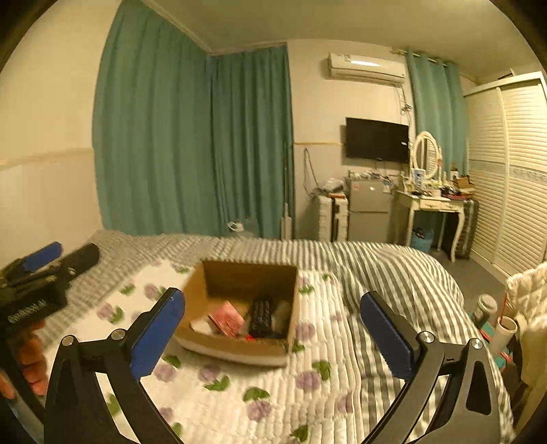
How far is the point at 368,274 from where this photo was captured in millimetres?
468

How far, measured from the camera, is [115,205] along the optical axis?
100.3cm

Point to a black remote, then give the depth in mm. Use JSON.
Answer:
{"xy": [262, 313], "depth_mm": 389}

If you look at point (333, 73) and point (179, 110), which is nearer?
point (179, 110)

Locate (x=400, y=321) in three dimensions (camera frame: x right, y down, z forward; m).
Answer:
(0.054, 0.040, 0.072)

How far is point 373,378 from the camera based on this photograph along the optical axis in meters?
0.218

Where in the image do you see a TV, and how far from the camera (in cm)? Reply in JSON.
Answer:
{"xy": [376, 140], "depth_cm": 188.2}

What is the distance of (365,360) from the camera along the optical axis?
261mm

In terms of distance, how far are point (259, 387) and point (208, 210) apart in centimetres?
212.0

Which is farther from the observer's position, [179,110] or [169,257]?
[179,110]

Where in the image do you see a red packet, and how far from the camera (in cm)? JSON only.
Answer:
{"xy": [228, 318], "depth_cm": 39.7}

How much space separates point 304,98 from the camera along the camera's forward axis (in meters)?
1.972

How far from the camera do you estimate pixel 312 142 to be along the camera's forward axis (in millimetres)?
2098

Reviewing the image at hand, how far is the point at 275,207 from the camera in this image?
2.386m

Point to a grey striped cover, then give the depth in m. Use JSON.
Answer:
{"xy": [393, 273], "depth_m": 0.404}

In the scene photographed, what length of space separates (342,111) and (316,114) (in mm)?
287

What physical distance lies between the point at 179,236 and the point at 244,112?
1.925 meters

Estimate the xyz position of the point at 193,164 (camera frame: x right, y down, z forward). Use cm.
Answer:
(-77.7, -63.4, 188.7)

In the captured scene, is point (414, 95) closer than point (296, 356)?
No

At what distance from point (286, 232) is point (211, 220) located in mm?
875

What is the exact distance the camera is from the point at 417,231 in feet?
6.146
